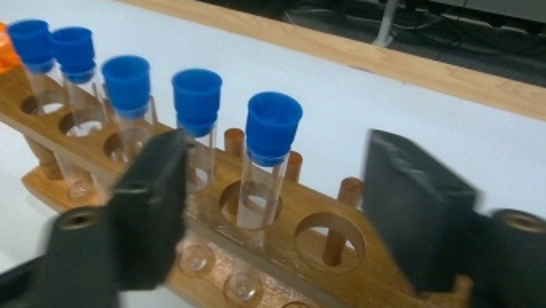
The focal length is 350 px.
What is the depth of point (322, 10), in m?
1.986
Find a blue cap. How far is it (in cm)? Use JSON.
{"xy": [196, 82], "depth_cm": 11.6}
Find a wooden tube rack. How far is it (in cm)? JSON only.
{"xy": [317, 294], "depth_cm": 10.6}
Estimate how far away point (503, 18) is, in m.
1.720
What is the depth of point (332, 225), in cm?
12.7
